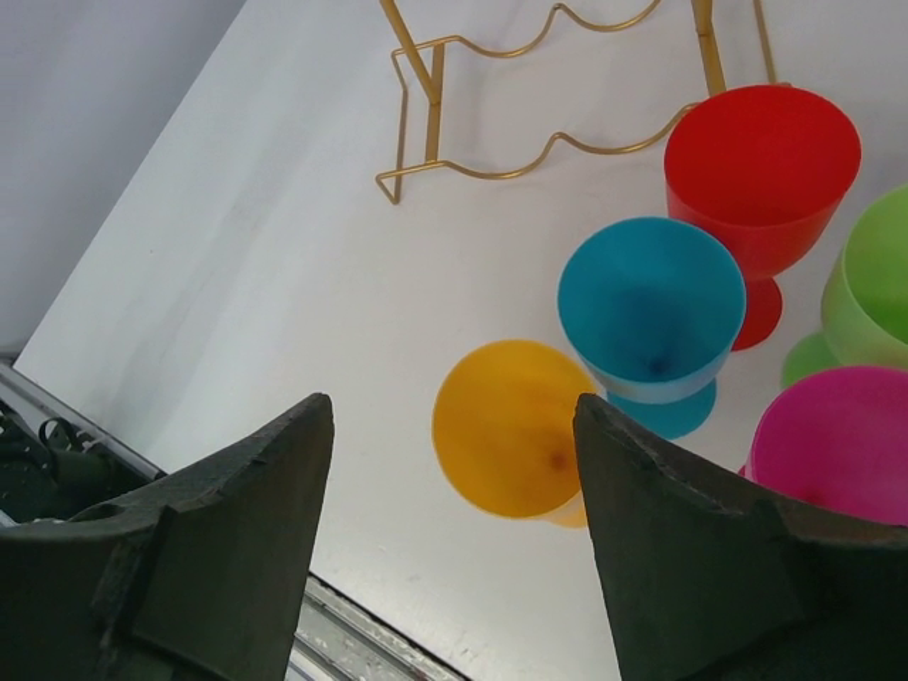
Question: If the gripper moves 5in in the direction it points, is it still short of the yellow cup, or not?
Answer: no

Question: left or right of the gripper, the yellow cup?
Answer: right

